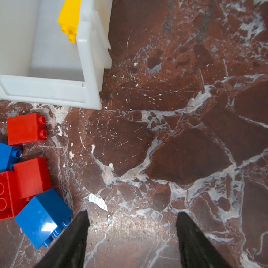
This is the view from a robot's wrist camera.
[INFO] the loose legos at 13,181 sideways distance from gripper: 13 cm to the left.
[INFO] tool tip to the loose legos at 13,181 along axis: 8 cm.
